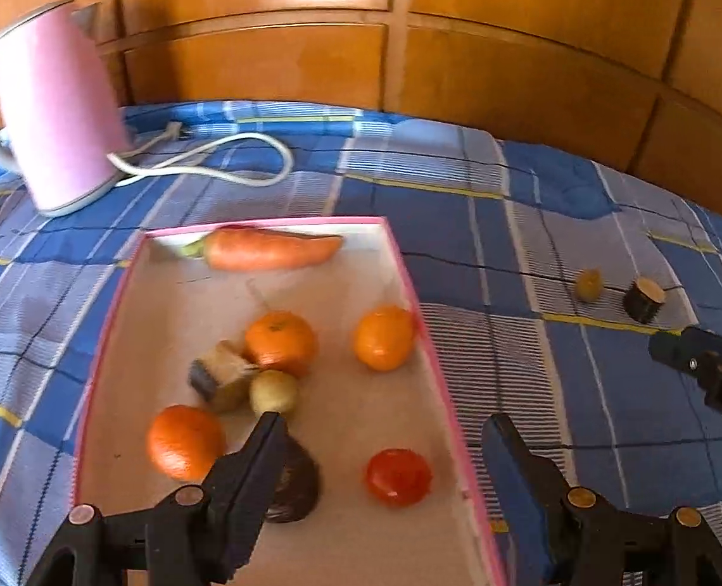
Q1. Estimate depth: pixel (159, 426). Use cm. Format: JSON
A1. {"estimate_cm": 15.6}

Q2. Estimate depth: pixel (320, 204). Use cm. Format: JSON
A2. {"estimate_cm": 34.5}

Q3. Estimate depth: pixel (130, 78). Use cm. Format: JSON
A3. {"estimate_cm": 43.5}

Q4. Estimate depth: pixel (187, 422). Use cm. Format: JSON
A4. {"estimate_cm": 15.9}

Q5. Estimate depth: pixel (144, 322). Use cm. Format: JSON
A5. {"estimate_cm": 23.7}

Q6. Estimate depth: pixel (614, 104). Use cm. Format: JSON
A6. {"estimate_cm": 41.6}

